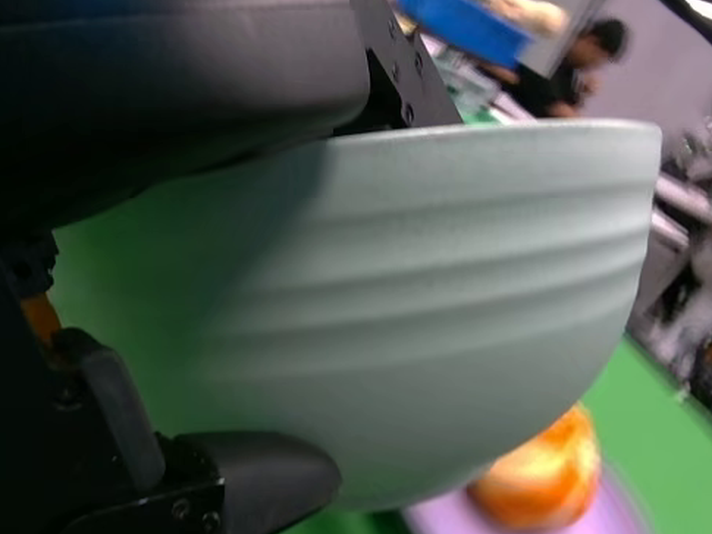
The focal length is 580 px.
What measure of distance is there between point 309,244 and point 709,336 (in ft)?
11.08

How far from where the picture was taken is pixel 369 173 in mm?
80

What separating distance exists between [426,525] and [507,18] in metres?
0.99

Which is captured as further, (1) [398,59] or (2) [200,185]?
(1) [398,59]

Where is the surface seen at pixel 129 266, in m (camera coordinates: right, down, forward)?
(-0.034, 0.000, 0.089)

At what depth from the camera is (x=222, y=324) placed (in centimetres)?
9.1

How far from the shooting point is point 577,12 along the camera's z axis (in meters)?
1.26

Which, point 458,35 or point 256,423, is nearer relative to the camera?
point 256,423

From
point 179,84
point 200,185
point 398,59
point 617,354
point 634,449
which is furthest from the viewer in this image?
point 617,354

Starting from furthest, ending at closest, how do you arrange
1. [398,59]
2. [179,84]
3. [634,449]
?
[634,449] → [398,59] → [179,84]

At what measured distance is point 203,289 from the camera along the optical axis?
0.09 m

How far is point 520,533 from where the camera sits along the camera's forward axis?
0.34 meters

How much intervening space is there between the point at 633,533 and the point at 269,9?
1.349ft

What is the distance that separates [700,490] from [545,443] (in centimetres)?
26.6

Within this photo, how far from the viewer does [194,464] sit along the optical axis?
8.0 cm

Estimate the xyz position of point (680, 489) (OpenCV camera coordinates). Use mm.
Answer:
(280, 192, 480)

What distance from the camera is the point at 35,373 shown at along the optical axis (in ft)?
0.21

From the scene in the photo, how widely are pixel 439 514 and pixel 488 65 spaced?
955 millimetres

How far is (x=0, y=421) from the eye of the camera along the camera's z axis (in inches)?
2.46

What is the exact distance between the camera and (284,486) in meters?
0.09

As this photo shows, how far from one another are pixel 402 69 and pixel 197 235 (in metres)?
0.05

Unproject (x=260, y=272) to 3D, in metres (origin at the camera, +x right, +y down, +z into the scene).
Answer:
(-0.014, 0.001, 0.085)

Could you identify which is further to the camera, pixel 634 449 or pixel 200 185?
pixel 634 449
